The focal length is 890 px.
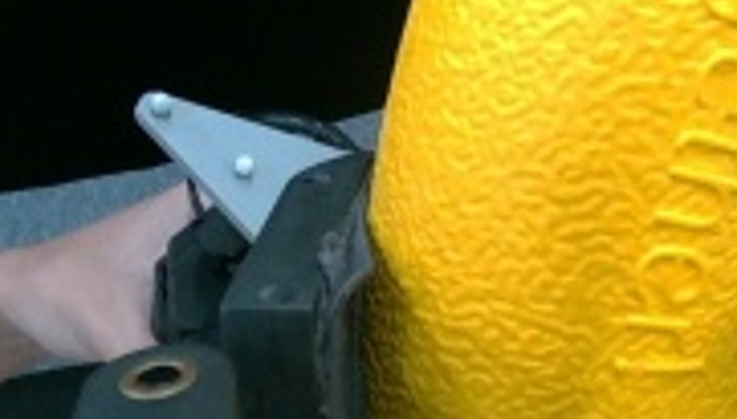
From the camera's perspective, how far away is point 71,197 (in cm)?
161.8

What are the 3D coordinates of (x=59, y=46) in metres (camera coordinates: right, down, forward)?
(-0.404, -0.218, 1.225)

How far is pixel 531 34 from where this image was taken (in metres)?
0.067

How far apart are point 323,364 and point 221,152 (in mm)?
192

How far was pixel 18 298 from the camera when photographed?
34.3 cm

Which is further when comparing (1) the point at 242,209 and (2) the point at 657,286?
(1) the point at 242,209

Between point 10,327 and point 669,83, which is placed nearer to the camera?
point 669,83

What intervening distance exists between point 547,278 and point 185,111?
201mm

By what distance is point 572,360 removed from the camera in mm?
74

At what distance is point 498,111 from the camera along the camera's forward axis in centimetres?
7.0

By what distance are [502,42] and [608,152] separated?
12 mm

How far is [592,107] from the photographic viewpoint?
0.066 m

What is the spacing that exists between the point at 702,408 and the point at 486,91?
3.4 centimetres

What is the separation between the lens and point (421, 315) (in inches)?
3.13

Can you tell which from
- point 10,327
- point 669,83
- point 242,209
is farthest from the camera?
point 10,327

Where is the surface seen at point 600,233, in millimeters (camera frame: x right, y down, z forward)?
(19, 2, 70)

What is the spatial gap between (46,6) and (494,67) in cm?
121.0

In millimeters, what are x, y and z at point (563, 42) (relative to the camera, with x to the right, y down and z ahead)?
(15, -13, 66)

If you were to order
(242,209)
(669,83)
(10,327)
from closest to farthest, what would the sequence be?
(669,83)
(242,209)
(10,327)

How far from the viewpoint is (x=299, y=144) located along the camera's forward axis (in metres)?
0.272

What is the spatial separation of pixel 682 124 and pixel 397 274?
29 millimetres

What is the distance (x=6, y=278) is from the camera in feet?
1.140

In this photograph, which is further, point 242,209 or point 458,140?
point 242,209
